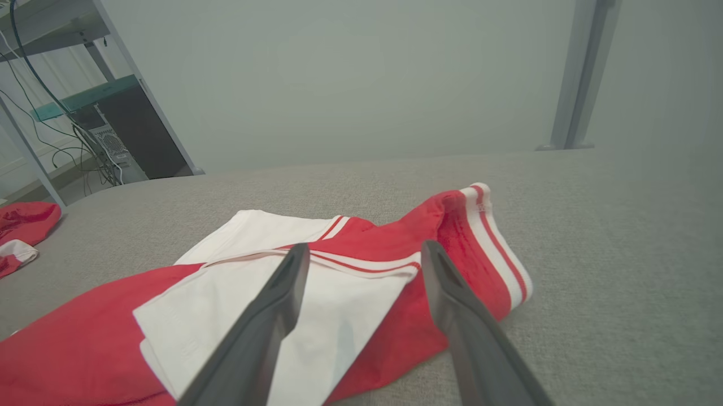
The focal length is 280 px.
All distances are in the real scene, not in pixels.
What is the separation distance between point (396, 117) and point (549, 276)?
1.565ft

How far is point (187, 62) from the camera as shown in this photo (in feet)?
1.98

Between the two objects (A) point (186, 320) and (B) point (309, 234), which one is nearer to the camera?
(A) point (186, 320)

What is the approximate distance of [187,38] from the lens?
0.57 meters

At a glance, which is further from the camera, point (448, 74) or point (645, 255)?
point (448, 74)

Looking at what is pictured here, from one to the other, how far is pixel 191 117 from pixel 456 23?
62.8 cm

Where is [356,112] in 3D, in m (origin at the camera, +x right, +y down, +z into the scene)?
(-0.006, -0.195, 0.603)

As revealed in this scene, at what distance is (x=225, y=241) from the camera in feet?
0.83

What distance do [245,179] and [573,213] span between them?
0.37 meters

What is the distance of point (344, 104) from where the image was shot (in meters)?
0.60

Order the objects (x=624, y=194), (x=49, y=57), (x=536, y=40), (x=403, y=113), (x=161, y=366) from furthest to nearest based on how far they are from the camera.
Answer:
(x=49, y=57)
(x=403, y=113)
(x=536, y=40)
(x=624, y=194)
(x=161, y=366)

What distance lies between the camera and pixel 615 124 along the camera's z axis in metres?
0.51

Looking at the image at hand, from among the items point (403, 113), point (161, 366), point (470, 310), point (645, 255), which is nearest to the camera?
point (470, 310)

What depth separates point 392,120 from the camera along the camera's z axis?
23.52 inches

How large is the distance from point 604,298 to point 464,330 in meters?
0.14

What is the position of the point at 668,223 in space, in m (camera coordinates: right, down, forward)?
(0.223, 0.015, 0.190)

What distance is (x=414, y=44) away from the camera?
0.50 meters

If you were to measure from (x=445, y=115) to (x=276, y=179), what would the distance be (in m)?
0.38

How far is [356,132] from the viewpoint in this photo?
2.069 feet

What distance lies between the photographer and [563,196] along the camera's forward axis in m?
0.23

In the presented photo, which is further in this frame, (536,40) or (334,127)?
(334,127)

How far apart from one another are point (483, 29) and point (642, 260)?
0.44 m

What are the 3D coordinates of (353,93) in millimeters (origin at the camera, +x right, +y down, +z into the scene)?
(-11, -226, 579)
